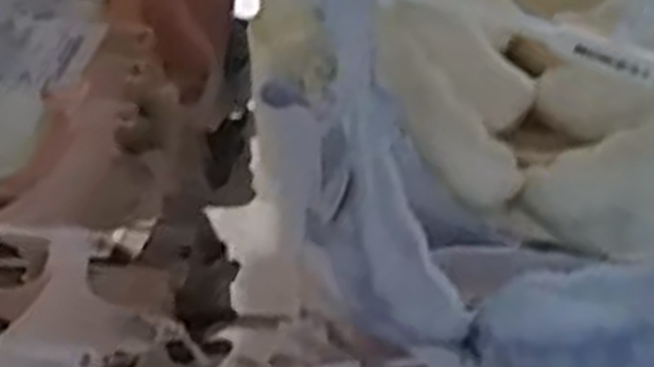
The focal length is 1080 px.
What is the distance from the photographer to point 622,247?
55.5 cm

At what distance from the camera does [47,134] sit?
2.761 ft

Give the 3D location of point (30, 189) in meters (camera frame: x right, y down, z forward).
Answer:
(-0.220, 0.005, 0.829)

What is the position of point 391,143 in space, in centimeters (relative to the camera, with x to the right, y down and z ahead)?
(3.0, -1.9, 50.6)

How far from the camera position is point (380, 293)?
1.766 feet

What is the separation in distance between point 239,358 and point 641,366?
1.08 metres

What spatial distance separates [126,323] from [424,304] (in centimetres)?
39.9

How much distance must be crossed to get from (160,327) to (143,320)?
0.03 m

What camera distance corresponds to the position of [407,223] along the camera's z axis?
51.9 centimetres

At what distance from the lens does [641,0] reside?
15.94 inches

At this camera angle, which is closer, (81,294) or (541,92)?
(541,92)

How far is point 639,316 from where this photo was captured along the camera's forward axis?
19.83 inches

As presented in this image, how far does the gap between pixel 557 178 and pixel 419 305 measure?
3.81 inches

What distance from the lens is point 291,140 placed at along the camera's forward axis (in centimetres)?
61.0

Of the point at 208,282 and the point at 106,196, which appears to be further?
the point at 208,282

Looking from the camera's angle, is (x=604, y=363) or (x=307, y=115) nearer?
(x=604, y=363)

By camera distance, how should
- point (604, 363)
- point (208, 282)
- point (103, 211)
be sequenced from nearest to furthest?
point (604, 363)
point (103, 211)
point (208, 282)

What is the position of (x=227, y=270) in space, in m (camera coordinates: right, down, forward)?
(-0.113, 0.100, 1.252)

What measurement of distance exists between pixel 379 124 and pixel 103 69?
1.279ft

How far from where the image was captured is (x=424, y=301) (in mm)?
530

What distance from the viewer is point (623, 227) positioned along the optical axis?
1.803ft

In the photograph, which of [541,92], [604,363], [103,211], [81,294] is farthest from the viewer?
[103,211]

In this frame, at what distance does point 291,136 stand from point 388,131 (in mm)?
116
